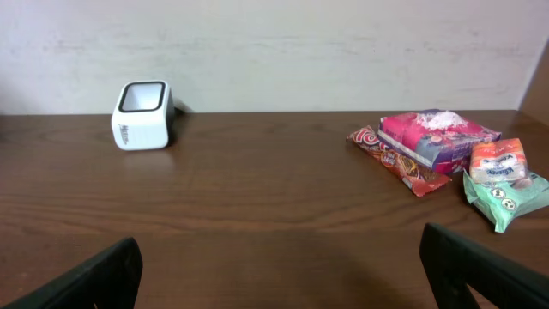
Robot self-check: advance 0.6 meters in gripper direction; still short of the red-orange snack packet at pixel <424, 180>? Return JSON.
=> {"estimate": false}
Is the red-orange snack packet at pixel <424, 180> to the gripper's left or to its right? Return JSON.
=> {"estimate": "right"}
